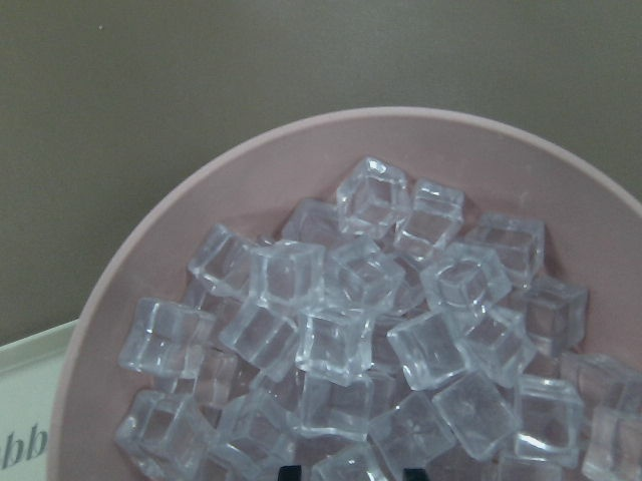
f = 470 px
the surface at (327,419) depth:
0.166 meters
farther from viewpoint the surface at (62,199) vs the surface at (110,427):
the surface at (62,199)
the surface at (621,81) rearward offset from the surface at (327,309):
0.105 meters
